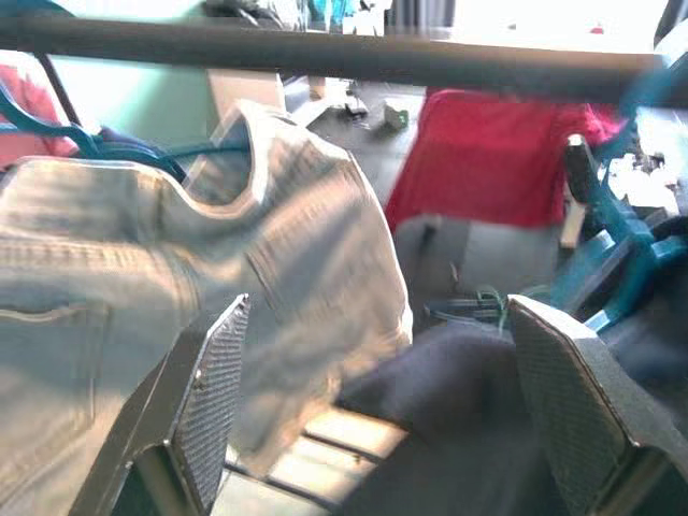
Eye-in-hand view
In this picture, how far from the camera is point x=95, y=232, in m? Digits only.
0.225

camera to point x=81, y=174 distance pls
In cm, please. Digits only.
22.3

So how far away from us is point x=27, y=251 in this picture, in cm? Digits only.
20.8

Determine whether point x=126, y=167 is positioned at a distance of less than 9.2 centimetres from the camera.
No

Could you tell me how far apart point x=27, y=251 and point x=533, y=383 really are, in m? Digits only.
0.226

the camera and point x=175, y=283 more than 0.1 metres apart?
Yes

